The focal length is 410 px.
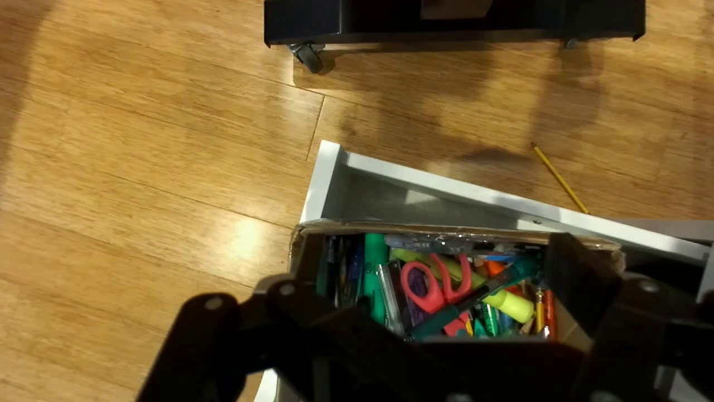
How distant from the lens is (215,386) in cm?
8.3

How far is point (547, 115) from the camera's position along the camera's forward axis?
777mm

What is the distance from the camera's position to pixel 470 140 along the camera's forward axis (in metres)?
0.797

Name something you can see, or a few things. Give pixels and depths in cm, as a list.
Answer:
- marker [417, 281]: 29.6 cm

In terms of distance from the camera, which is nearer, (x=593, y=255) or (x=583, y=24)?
(x=593, y=255)

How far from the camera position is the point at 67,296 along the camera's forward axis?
0.868m

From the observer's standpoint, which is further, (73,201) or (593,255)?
(73,201)

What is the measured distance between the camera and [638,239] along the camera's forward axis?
1.061ft

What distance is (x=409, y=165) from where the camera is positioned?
81.1 cm

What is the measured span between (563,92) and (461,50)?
0.208m

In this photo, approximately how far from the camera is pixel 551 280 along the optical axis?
0.156 meters

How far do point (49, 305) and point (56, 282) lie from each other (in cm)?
5.2

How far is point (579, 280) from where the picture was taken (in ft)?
0.444

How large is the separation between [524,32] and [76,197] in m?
0.931

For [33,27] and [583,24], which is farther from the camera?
[33,27]

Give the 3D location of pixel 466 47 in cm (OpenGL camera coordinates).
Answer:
(20.9, 30.7, -80.1)

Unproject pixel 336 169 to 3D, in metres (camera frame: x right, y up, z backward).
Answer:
(-0.020, 0.029, -0.343)

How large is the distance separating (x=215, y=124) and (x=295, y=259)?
2.220 feet
